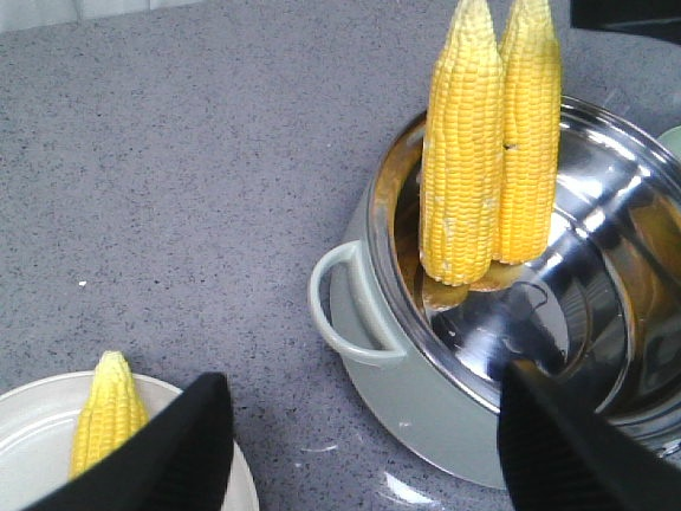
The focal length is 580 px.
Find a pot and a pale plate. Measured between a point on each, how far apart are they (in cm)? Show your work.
Pot: at (631, 310), depth: about 40.7 cm
Pale plate: at (40, 411), depth: about 35.2 cm
Gap across the image: about 38.2 cm
Depth gap = 40.7 - 35.2 = 5.5 cm
Distance = sqrt(gap across the image^2 + depth gap^2) = sqrt(38.2^2 + 5.5^2) = 38.6 cm
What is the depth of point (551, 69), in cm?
34.1
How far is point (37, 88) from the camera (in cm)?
49.2
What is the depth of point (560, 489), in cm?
9.0
